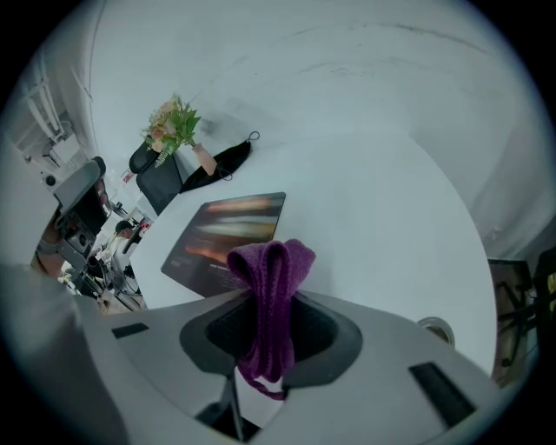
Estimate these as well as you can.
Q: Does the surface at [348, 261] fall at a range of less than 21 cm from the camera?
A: Yes
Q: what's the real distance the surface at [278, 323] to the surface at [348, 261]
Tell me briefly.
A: About 9.8 cm.
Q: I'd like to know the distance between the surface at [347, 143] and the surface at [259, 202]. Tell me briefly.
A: About 28.6 cm, straight-line.
